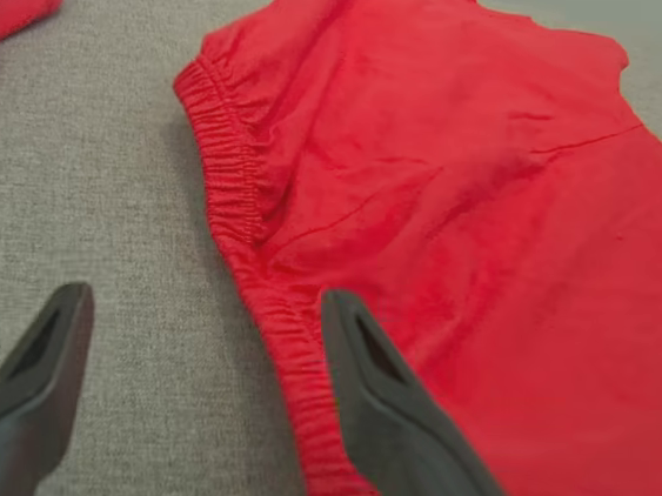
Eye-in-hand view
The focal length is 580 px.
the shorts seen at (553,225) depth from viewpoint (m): 0.238
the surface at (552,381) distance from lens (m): 0.202
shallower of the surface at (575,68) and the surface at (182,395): surface at (182,395)
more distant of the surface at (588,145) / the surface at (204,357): surface at (588,145)
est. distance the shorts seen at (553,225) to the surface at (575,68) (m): 0.110
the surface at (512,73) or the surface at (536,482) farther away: surface at (512,73)
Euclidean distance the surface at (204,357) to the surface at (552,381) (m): 0.112
